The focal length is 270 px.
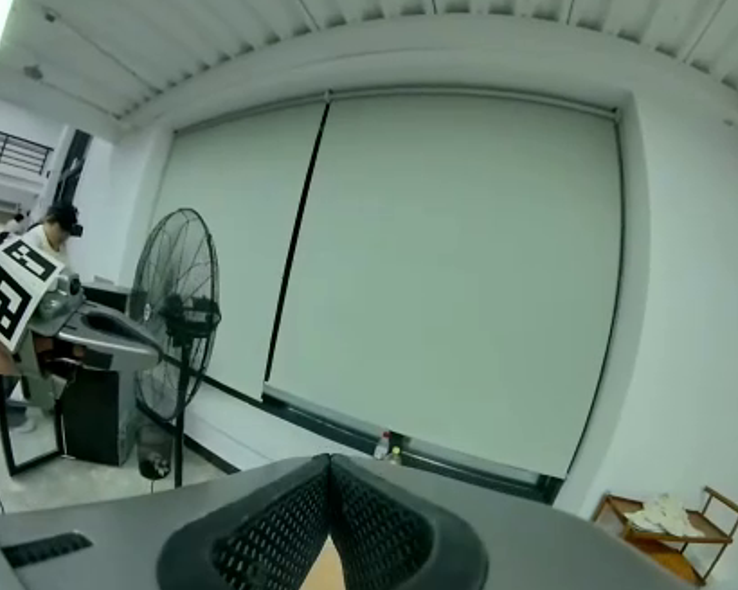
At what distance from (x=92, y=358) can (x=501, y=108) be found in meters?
1.868

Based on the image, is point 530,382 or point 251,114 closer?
point 530,382

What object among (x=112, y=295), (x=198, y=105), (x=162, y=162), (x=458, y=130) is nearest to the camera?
(x=112, y=295)

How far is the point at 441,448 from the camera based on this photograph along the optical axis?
52.73 inches

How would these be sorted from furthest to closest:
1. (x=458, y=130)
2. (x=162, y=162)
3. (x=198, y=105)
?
(x=162, y=162) > (x=198, y=105) > (x=458, y=130)

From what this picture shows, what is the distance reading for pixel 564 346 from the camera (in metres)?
1.123

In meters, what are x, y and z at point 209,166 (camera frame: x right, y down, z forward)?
(-1.254, -1.079, 1.907)

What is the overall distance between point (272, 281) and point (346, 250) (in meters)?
0.496

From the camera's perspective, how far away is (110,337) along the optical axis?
18.7cm

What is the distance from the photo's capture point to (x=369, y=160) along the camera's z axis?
1499 mm

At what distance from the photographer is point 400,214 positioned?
141.5 cm

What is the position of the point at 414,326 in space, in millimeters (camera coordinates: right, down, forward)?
(227, 152, 1329)

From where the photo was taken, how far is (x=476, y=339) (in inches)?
48.88

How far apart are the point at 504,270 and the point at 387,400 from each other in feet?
2.788

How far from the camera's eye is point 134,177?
1995mm

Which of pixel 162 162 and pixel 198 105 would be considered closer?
pixel 198 105

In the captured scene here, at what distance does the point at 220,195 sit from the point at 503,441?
2.368 m

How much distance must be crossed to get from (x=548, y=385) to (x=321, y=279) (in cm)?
126.5

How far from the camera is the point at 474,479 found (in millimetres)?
1245

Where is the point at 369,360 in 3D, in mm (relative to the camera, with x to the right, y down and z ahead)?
(8, 337, 1371)

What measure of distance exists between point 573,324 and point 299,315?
139.9cm

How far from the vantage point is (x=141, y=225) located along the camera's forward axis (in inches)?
79.83
